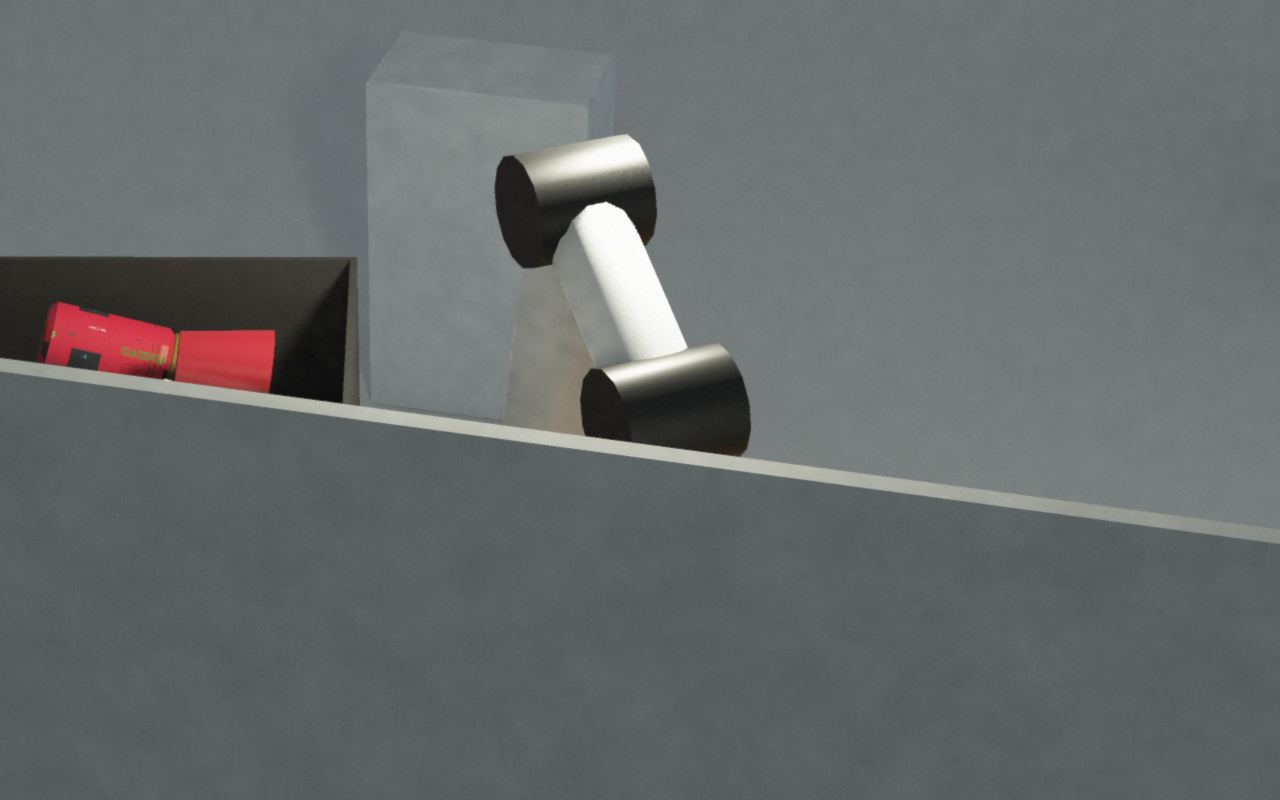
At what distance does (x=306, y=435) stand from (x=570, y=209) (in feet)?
1.449

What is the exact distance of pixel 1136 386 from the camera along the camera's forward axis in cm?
523.2

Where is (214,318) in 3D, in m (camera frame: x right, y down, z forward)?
(-0.465, -0.089, 3.207)

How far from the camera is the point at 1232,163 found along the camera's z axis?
19.822 feet

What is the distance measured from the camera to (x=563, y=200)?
2647 mm

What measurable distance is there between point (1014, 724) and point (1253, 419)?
2949 millimetres

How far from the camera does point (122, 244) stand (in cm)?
557.3

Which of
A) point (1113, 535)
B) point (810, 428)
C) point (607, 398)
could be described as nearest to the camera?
point (1113, 535)

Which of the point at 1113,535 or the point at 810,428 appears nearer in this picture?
the point at 1113,535

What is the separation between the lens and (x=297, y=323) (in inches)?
126.64

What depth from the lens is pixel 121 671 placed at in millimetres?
2467

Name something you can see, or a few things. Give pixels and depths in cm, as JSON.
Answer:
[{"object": "cup", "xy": [226, 359], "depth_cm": 299.3}]

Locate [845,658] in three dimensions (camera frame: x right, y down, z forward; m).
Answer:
(0.162, 0.204, 2.312)

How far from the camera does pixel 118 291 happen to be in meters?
3.183

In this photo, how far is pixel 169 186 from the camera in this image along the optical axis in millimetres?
5791

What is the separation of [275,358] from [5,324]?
294mm

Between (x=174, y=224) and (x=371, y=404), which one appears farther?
(x=174, y=224)

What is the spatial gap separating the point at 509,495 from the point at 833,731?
1.063 feet
